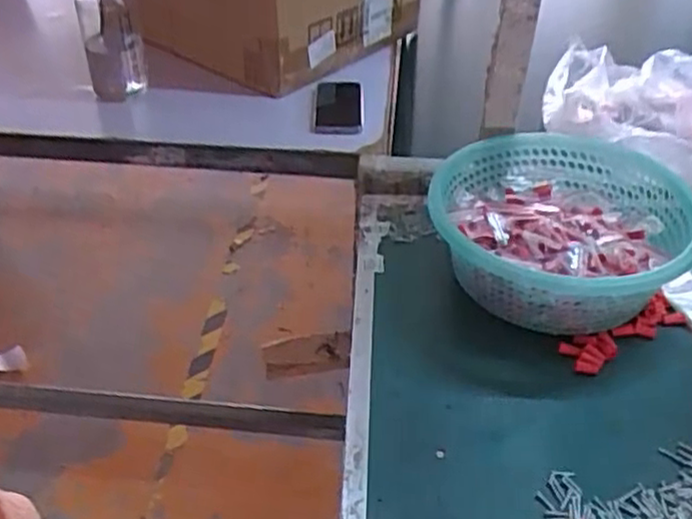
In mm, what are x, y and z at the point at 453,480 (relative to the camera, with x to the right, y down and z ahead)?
(90, 186, 598)

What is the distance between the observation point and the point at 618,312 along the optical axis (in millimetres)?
690

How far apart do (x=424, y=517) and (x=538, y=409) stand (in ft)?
0.51

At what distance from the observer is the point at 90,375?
181.9cm

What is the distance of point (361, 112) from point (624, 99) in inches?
15.57

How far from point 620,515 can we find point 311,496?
3.177 feet

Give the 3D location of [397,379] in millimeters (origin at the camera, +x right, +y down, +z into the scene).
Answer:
(50, 117, 693)

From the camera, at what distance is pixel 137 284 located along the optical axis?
6.381 ft

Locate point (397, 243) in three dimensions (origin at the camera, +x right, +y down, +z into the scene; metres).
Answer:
(0.061, -0.019, 0.854)

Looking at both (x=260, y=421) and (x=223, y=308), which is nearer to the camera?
(x=260, y=421)

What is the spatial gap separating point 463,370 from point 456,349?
34 millimetres

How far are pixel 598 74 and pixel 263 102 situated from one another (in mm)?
543

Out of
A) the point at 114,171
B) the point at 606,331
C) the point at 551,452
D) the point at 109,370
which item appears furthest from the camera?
the point at 114,171

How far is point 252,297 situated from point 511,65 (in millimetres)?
1246

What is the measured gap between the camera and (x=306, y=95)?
1.12m

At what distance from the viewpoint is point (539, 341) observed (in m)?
0.72

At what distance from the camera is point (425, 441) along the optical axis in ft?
2.06

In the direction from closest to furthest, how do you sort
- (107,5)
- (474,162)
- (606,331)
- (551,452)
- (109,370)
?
(551,452) → (606,331) → (474,162) → (107,5) → (109,370)

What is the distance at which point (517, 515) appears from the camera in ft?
1.86

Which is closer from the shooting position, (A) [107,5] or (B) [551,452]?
(B) [551,452]

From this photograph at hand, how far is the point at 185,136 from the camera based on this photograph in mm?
1030

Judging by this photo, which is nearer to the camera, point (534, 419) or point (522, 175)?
point (534, 419)

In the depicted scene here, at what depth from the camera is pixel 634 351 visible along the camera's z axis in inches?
27.91
